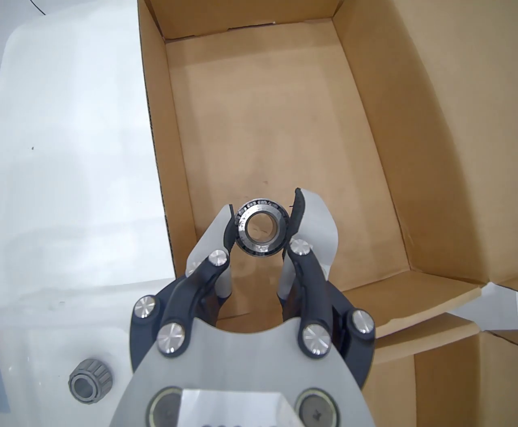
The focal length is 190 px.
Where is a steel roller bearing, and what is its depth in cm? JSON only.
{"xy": [257, 242], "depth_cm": 11.9}
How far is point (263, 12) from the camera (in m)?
0.191
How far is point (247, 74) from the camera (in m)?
0.199
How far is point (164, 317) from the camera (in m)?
0.063
